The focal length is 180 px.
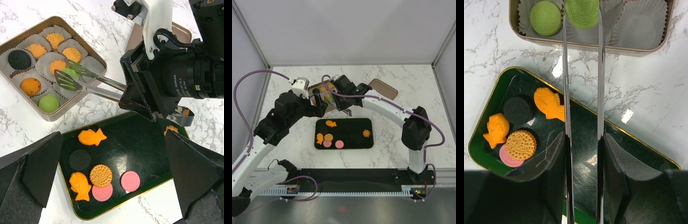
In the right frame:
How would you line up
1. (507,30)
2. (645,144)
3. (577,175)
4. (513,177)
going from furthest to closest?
(577,175) > (507,30) > (645,144) > (513,177)

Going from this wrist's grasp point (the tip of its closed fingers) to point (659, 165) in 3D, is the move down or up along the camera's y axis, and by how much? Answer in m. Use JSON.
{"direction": "down", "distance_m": 0.065}

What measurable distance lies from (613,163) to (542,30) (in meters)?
0.228

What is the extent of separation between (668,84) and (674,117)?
2.04 inches

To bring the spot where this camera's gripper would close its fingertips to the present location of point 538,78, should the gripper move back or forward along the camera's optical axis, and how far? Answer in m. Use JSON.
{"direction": "forward", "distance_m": 0.112}

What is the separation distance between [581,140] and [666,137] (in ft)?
0.437

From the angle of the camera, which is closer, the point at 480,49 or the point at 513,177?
the point at 513,177

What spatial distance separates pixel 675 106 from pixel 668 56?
0.072 m

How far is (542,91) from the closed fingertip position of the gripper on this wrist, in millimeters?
141

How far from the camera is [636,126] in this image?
277mm

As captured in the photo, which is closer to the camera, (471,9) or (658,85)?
(658,85)

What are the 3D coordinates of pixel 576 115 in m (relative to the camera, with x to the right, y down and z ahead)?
(0.001, 0.005, 0.284)

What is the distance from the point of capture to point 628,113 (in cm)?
27.5

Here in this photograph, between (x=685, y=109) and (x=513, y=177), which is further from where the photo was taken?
(x=685, y=109)

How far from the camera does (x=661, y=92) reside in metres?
0.260

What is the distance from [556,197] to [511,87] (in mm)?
240

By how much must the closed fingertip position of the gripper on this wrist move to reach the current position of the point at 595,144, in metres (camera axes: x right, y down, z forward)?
(0.023, 0.031, 0.141)

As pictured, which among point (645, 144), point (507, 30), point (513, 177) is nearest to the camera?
point (513, 177)

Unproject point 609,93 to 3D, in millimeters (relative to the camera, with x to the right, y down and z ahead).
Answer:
(51, -28, 273)

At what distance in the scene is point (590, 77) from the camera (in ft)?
0.895

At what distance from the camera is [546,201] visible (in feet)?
0.213

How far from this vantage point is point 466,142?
1.098 feet

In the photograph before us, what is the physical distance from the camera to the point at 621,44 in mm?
251

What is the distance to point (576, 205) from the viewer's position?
0.322m

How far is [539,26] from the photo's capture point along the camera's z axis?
25.4 cm

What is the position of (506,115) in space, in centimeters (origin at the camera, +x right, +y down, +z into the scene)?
(-10.8, 0.5, 29.0)

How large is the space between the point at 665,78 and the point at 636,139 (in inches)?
3.83
